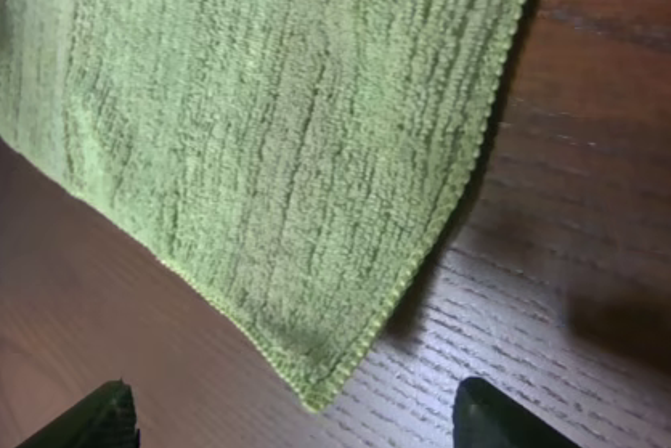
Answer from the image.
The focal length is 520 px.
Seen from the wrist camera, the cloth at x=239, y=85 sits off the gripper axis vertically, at 4 cm up.
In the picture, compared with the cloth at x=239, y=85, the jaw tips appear lower.
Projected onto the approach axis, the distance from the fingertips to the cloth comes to 9 cm.
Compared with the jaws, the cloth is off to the left.
